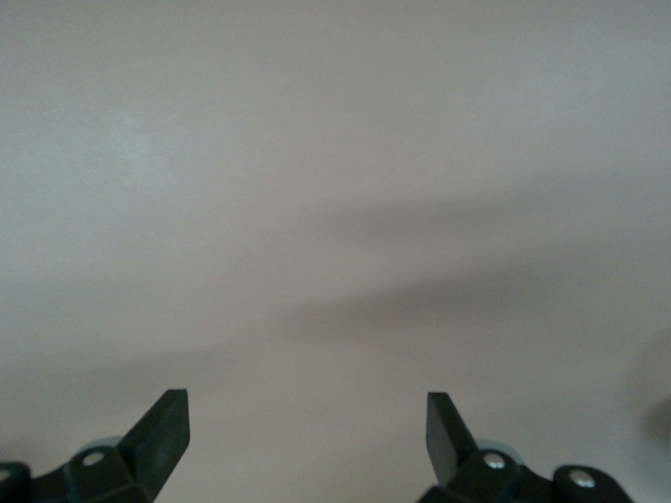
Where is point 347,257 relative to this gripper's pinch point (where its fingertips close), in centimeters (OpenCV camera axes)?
(1.9, -5.6, 16.7)

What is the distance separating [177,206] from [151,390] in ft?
0.52

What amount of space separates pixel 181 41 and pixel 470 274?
0.943 ft

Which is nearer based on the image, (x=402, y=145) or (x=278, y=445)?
(x=402, y=145)

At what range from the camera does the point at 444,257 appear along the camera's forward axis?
1.101 ft

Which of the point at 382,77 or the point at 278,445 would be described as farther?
the point at 278,445

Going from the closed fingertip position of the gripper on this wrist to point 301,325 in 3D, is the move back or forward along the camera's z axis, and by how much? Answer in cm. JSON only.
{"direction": "forward", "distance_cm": 17.6}

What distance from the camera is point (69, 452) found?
0.35 m

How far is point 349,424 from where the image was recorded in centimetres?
35.8

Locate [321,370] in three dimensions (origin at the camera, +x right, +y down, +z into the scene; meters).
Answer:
(-0.014, 0.101, 0.348)

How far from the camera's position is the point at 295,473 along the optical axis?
0.36 metres

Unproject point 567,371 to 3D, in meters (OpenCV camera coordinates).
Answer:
(0.206, 0.106, 0.362)

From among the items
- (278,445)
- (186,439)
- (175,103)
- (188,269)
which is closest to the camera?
(186,439)

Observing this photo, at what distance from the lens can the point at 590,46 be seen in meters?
0.31

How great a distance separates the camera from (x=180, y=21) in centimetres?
29.2

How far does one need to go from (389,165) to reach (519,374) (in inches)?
8.61

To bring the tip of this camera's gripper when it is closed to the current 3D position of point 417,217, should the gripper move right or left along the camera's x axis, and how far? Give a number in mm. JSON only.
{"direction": "right", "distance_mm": 75}

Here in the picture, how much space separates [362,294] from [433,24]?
21.6 cm

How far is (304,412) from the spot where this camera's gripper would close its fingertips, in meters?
0.21

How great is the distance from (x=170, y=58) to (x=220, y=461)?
0.34m

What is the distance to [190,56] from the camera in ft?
0.97

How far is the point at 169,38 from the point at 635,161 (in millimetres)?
379

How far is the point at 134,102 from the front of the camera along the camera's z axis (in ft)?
0.98

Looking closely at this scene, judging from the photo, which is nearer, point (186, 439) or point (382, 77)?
point (186, 439)

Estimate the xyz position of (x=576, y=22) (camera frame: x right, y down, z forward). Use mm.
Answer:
(183, -177, 308)

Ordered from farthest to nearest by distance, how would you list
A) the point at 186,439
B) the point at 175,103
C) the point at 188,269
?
the point at 188,269 → the point at 175,103 → the point at 186,439

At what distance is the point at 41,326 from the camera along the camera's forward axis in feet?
1.07
